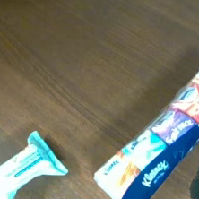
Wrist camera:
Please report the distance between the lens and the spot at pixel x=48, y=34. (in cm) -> 58 centimetres.
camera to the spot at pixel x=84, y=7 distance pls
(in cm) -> Roughly 61 centimetres from the viewpoint.
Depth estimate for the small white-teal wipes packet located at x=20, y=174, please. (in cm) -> It's roughly 43 centimetres from the lens.
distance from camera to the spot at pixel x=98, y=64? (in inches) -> About 22 inches.
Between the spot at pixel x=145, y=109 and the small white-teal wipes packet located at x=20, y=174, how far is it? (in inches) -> Just about 9 inches.
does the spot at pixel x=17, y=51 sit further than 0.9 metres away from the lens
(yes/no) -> no
